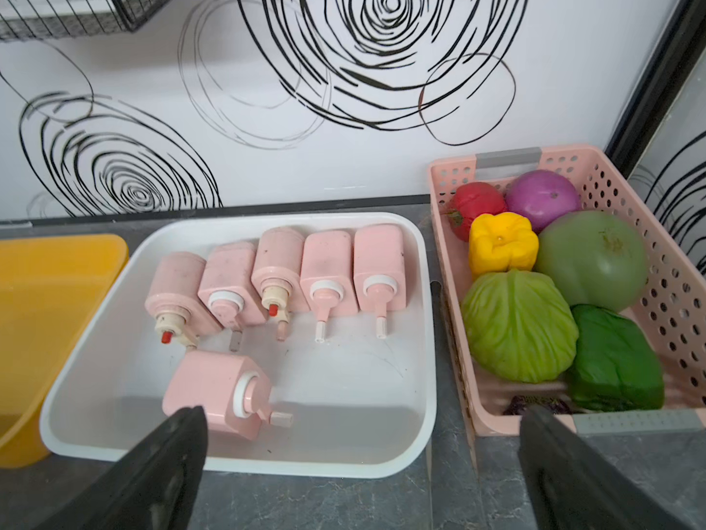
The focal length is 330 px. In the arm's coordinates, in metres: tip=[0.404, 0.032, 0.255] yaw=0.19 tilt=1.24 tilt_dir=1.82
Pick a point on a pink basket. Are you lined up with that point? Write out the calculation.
Pink basket: pixel (661, 415)
Going straight down, the gripper lands at: (410, 522)
Gap right in the image ≈ 0.179 m
Gap up in the image ≈ 0.044 m
Image right, in the arm's axes = (cos(yaw), sin(yaw)) = (cos(0.19), sin(0.19)) = (0.982, 0.189)
Image up, in the arm's axes = (-sin(yaw), cos(yaw)) = (-0.189, 0.982)
Move = gap right × image right + gap up × image up = 0.179 × (0.982, 0.189) + 0.044 × (-0.189, 0.982) = (0.167, 0.077) m
Goal = tip + move = (0.404, 0.032) + (0.167, 0.077) = (0.571, 0.109) m
Distance to move = √(0.167² + 0.077²) = 0.184 m
Lined up (within 0.02 m)? 0.184 ≥ 0.02, so no
